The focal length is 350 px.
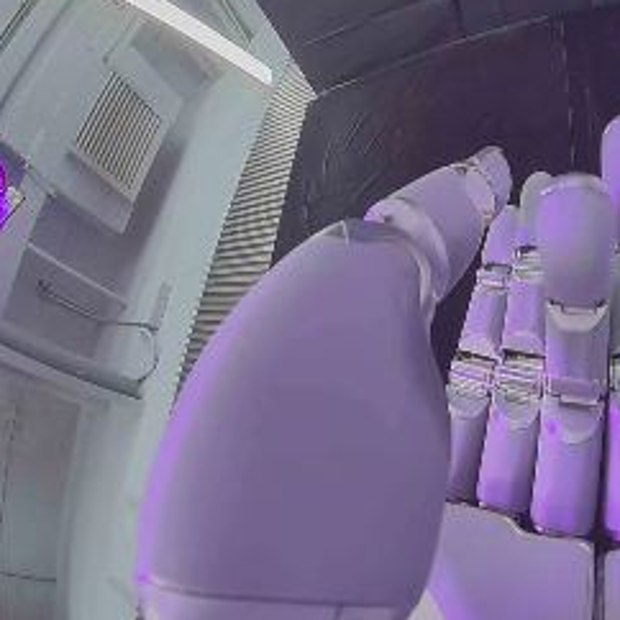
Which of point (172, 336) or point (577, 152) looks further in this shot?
point (172, 336)

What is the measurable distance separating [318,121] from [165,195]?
3.776 feet

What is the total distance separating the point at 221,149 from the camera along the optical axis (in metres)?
1.879

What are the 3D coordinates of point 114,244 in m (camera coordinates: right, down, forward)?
(-1.186, -0.295, 1.964)

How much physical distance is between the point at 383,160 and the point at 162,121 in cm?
163.4

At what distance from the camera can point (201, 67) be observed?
2.485m

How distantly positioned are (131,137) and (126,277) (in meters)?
0.645

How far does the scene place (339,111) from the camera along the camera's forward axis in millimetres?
1245

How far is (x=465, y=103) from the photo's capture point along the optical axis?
89.8 centimetres

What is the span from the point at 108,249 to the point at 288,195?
1327 millimetres

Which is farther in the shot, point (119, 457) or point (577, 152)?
point (119, 457)

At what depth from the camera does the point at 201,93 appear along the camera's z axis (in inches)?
94.61

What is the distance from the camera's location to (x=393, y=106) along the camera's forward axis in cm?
108.0

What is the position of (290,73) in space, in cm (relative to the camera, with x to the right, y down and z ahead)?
(-13.6, -92.8, 159.2)

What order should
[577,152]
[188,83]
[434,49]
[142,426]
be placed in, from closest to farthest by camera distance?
[577,152] < [434,49] < [142,426] < [188,83]

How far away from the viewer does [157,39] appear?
2.173m

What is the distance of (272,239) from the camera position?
1209 mm

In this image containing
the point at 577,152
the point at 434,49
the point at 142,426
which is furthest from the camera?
the point at 142,426

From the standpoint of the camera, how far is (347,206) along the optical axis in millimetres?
1041

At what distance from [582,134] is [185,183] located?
192.1 cm

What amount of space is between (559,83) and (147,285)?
77.70 inches

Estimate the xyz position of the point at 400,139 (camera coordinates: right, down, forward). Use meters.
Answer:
(0.267, -0.427, 1.002)

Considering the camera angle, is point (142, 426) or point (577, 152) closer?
point (577, 152)
